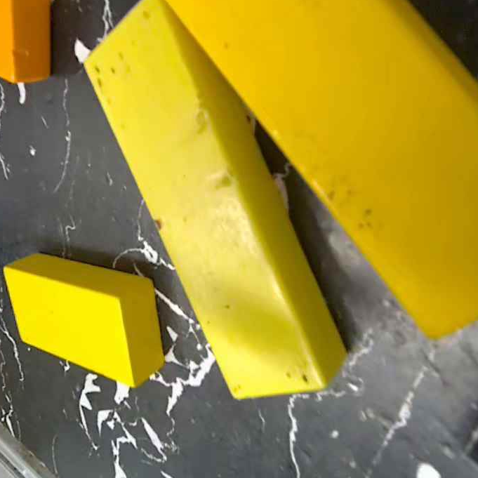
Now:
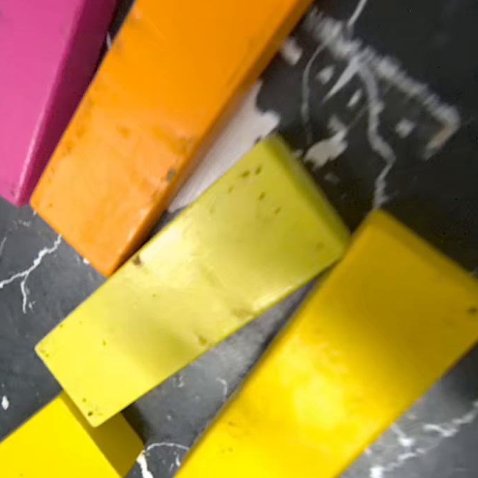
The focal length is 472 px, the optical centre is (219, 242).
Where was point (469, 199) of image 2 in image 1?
out of view
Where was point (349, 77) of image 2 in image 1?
out of view
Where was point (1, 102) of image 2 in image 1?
out of view
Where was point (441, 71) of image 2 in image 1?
out of view
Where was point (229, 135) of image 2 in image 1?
out of view
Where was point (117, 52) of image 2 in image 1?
out of view
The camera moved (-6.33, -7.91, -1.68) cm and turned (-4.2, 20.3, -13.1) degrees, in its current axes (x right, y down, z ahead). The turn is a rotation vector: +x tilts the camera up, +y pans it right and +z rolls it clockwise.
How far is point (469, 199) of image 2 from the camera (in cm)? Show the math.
In image 1: out of view, so can't triangulate
Depth by eye ≈ 10.1 cm
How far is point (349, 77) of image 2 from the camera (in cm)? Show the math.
In image 1: out of view, so can't triangulate
Depth by eye ≈ 10.2 cm
